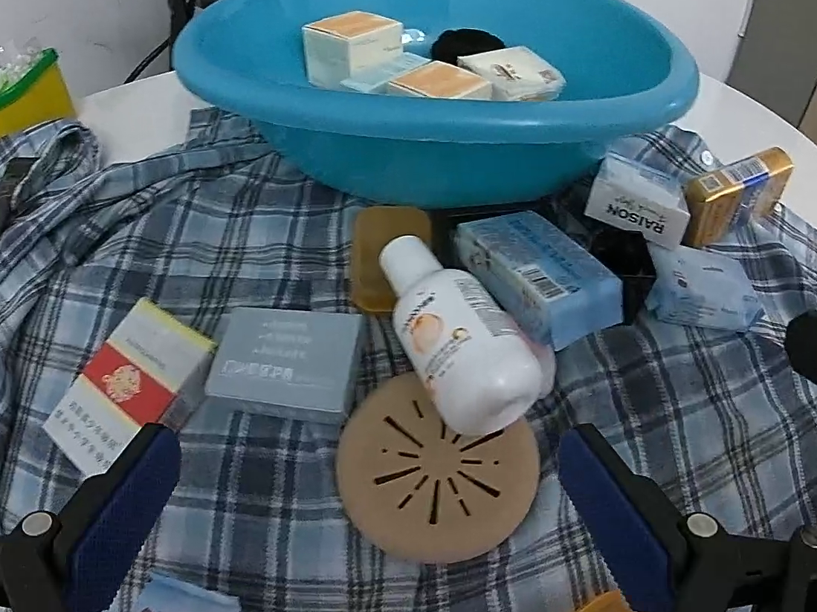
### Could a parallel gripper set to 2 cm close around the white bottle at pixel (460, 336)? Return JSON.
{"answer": false}

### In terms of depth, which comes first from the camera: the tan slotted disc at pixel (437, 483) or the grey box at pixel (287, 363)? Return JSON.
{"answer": "tan slotted disc"}

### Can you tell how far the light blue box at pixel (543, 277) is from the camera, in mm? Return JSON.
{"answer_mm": 177}

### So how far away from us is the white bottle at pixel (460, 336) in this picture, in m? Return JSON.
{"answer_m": 0.153}

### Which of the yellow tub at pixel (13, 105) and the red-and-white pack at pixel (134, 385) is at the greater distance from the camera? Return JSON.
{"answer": "yellow tub"}

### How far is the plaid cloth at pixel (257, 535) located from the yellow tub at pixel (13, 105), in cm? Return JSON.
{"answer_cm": 42.8}

